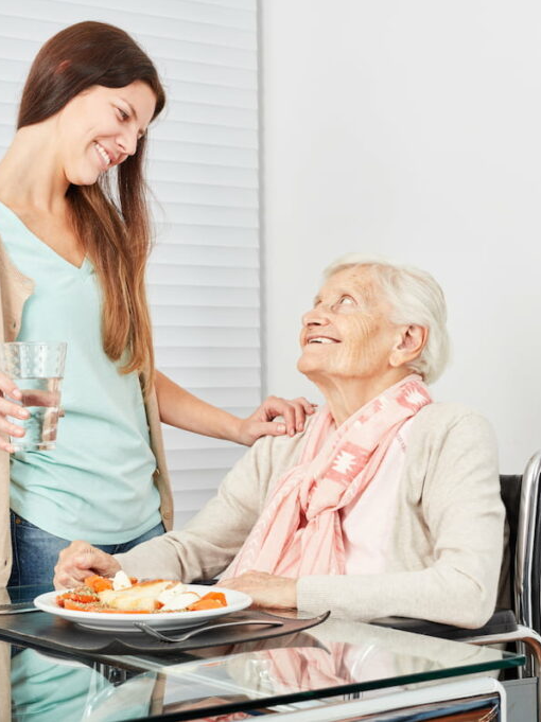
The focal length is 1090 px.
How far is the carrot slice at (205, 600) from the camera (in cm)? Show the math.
Edges: (187, 607), (226, 601)
True span: about 4.4 cm
Span in the image = sqrt((226 - 187)^2 + (607 - 601)^2) = 39 px
Depth = focal length * true span / span in the image = 1090 * 4.4 / 39 = 123.0 cm
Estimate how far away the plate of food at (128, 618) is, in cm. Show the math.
Edges: (50, 614), (250, 597)
True span: about 22.4 cm
Span in the image = sqrt((250 - 50)^2 + (614 - 597)^2) = 201 px
Depth = focal length * true span / span in the image = 1090 * 22.4 / 201 = 121.5 cm
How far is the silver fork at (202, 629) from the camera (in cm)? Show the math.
Edges: (141, 632), (283, 624)
True span: about 14.5 cm
Span in the image = sqrt((283 - 141)^2 + (632 - 624)^2) = 142 px
Depth = focal length * true span / span in the image = 1090 * 14.5 / 142 = 111.3 cm
